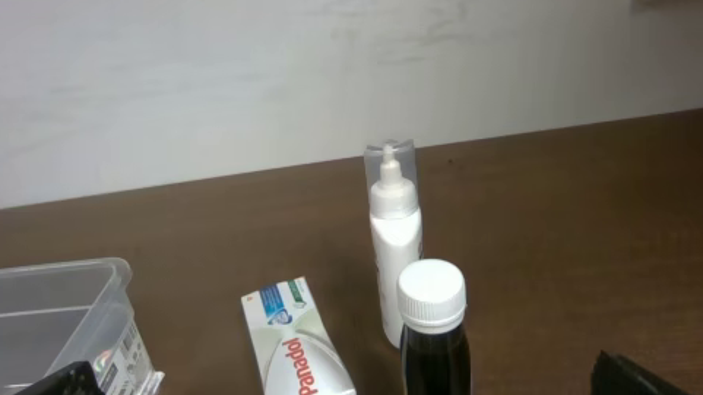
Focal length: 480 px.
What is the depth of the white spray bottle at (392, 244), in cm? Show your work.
True span ≈ 2.9 cm
Opposite edges: (373, 246), (421, 242)
Apparent span = sqrt((421 - 373)^2 + (246 - 242)^2) = 48 px
Depth = focal length * true span / apparent span = 480 * 2.9 / 48 = 29.0 cm
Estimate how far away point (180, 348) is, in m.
0.364
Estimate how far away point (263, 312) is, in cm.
34.4
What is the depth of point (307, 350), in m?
0.304
